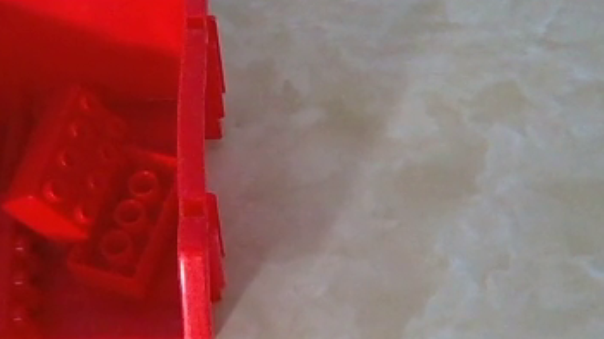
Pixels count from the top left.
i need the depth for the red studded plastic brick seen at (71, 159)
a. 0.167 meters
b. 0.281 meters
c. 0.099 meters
b
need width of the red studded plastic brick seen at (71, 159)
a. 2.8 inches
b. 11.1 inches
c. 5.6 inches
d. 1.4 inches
d
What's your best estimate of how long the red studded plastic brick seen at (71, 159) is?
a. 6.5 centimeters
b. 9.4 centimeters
a
